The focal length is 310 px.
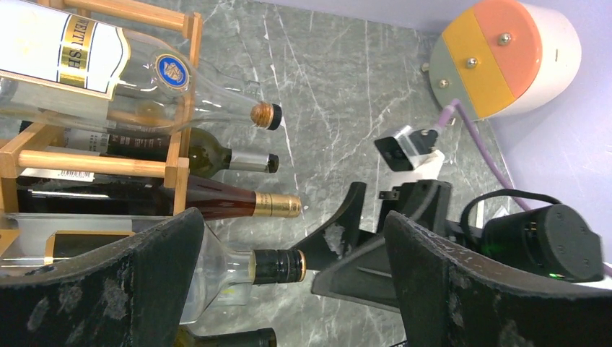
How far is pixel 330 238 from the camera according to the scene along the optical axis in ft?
1.053

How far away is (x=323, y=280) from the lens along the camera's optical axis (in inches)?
8.57

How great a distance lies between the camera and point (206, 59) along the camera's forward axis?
0.560 m

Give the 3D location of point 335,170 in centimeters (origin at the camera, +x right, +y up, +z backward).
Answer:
(5.8, 0.9, -59.2)

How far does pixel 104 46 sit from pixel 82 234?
0.133 m

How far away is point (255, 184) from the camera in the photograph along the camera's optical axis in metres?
0.521

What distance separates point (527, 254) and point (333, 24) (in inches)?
25.32

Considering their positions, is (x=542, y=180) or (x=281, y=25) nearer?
(x=281, y=25)

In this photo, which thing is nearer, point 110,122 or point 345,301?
point 110,122

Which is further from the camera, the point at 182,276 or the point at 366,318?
the point at 366,318

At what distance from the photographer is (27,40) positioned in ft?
0.656

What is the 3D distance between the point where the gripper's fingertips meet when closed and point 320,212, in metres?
0.406

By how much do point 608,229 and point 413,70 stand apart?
0.557m

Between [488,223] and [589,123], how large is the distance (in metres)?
0.646

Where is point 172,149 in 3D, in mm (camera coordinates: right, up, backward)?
(-114, 23, -267)

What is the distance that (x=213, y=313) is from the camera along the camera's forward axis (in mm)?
436

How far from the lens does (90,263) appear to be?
77 millimetres

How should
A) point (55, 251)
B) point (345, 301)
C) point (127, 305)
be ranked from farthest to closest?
1. point (345, 301)
2. point (55, 251)
3. point (127, 305)

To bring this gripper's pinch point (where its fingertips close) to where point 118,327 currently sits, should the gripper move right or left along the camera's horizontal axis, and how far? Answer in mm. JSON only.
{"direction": "left", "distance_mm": 41}

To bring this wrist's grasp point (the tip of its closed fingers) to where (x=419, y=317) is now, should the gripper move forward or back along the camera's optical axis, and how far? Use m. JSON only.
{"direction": "back", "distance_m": 0.044}

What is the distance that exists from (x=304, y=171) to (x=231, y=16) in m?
0.342

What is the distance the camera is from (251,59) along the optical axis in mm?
598

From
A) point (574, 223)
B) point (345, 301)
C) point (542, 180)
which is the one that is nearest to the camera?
point (574, 223)

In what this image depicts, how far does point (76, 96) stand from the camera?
220 mm

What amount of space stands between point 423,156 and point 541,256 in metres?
0.120

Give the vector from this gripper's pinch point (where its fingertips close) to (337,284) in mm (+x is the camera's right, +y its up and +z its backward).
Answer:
(29, -59, -71)

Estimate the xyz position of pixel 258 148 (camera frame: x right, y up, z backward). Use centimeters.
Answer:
(-8.2, 4.7, -54.4)
